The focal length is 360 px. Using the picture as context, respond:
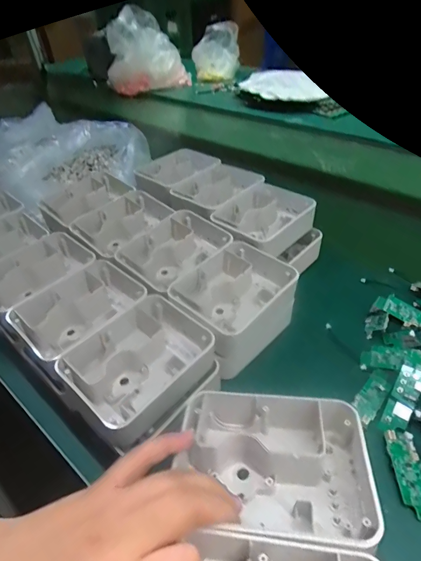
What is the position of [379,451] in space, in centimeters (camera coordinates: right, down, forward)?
(15.8, 16.0, 33.9)

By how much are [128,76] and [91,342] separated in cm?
109.3

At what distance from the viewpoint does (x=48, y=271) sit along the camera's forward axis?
0.460 m

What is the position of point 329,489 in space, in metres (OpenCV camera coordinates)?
(0.084, 0.147, 0.255)

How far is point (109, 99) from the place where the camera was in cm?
116.1

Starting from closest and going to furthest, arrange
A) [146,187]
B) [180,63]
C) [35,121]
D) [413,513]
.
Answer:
[413,513] < [146,187] < [35,121] < [180,63]

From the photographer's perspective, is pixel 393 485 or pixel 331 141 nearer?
pixel 393 485

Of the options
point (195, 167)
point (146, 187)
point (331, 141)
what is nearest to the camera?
point (146, 187)

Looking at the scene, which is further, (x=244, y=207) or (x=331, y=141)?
(x=331, y=141)

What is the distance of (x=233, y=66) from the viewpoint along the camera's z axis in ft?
4.044

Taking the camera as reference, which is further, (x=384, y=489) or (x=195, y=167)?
(x=195, y=167)

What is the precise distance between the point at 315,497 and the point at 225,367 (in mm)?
164

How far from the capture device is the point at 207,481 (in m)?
0.221

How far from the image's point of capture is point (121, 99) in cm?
111.8

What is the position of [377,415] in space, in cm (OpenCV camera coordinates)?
(16.5, 13.4, 36.0)

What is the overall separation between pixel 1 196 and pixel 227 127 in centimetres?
72.1

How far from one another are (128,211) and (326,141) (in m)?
0.531

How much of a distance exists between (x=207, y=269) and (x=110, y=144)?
444mm

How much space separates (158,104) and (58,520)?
1175 millimetres

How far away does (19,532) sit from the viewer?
0.674 ft

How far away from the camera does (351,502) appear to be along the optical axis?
0.247m

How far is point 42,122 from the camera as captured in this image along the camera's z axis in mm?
733

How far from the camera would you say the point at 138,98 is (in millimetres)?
1125
